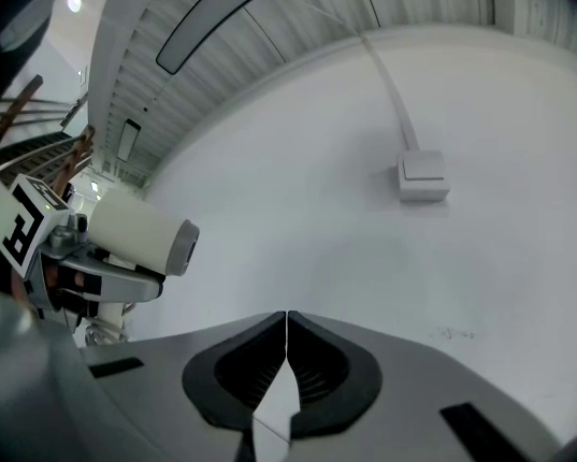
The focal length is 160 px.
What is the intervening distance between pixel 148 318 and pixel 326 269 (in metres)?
1.04

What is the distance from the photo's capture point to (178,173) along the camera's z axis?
114.1 cm

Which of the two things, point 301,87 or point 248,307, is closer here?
point 248,307

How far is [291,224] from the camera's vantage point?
0.37 metres

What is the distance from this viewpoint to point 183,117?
1.58 metres

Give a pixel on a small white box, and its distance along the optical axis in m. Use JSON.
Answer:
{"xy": [422, 175], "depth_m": 0.210}

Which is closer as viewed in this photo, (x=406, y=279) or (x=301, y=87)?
(x=406, y=279)

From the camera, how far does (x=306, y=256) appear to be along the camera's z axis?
0.32m

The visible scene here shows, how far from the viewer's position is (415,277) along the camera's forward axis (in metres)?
0.21

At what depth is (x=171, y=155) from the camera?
6.085 feet

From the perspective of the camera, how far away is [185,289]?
1.738 ft

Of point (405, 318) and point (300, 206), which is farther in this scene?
point (300, 206)

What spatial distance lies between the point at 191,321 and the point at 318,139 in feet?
2.28

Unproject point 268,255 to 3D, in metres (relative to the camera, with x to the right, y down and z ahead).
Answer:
(-0.048, 0.056, 0.374)

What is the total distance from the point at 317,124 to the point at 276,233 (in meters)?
0.36

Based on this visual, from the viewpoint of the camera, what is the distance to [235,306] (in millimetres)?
375

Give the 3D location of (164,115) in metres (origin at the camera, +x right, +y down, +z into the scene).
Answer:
(-1.564, -1.482, 1.520)

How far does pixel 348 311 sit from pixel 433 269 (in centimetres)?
15.3
